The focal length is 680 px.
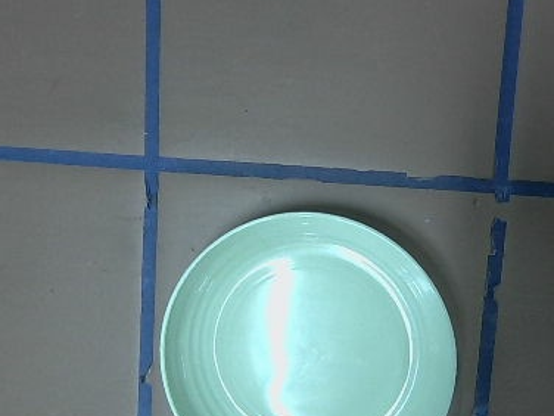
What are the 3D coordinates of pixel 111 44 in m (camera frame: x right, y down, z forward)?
(-0.114, -0.112, 0.488)

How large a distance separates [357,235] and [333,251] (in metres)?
0.021

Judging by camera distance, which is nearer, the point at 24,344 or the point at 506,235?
the point at 506,235

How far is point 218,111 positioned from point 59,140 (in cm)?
11.8

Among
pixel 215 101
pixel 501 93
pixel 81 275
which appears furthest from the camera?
pixel 81 275

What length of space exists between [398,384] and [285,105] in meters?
0.209

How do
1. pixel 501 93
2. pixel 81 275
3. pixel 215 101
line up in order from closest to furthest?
pixel 501 93
pixel 215 101
pixel 81 275

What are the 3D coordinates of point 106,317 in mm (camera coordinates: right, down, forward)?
(-124, 81, 509)

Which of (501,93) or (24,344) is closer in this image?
(501,93)

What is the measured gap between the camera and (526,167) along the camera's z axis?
1.456 ft

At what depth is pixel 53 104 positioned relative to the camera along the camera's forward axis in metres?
0.500

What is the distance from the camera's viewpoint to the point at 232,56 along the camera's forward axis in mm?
473

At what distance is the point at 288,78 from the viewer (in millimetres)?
468

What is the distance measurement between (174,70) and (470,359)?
0.941 ft

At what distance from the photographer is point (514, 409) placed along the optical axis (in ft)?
1.511

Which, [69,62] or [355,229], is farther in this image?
[69,62]

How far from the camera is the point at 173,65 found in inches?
18.95

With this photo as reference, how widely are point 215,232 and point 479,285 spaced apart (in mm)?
188

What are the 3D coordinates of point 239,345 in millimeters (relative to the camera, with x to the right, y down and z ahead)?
(-27, 98, 487)

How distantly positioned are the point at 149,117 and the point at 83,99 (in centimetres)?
4.9

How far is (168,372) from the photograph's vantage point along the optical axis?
48.2 cm

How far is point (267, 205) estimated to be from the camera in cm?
47.9

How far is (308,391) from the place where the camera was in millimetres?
482
